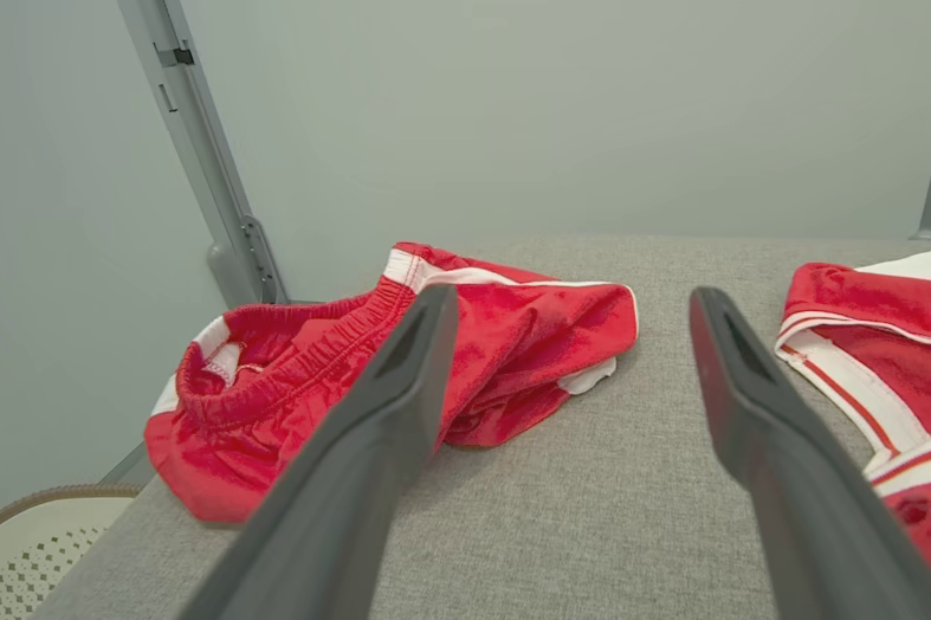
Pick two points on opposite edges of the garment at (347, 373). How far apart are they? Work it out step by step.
Physical span ≈ 26.3 cm
Edges: (144, 434), (630, 290)
Span in pixels = √((630 - 144)² + (434 - 290)²) = 507 px
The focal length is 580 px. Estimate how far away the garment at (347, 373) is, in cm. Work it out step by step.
Depth = focal length × physical span / span in pixels = 580 × 26.3 / 507 = 30.1 cm
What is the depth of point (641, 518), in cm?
23.0
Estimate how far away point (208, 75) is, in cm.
80.7
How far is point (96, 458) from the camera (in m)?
0.647
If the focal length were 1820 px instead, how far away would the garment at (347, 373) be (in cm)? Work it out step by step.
Depth = focal length × physical span / span in pixels = 1820 × 26.3 / 507 = 94.4 cm
